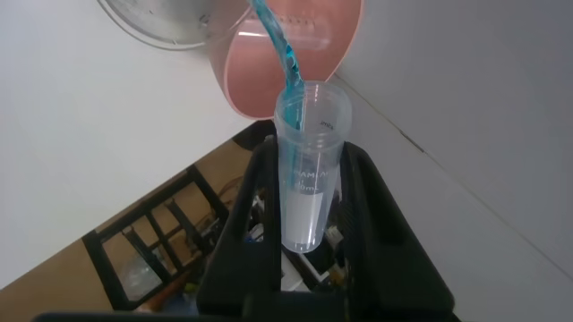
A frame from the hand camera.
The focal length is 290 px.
* **depth of the tube seen at (306,170):** 4.8 inches.
* **pixel (71,292) farther than pixel (115,61) by:** 51.7 inches.
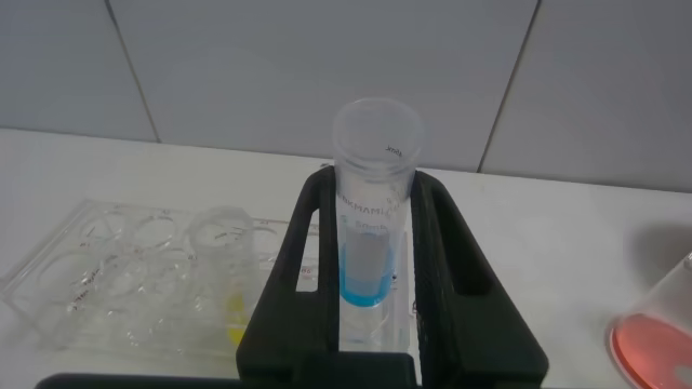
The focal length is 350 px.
* **depth of the blue tube seen at (371,205):** 4.8 inches.
